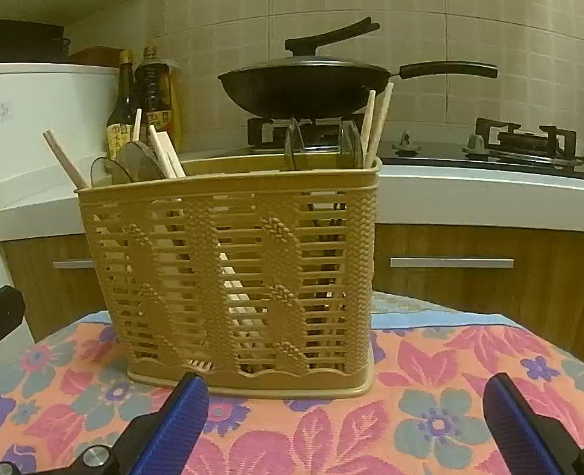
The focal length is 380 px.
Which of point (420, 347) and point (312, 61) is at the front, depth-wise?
point (420, 347)
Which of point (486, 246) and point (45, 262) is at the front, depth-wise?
point (486, 246)
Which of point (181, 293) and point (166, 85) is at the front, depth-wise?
point (181, 293)
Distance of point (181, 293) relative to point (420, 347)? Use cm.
~18.0 cm
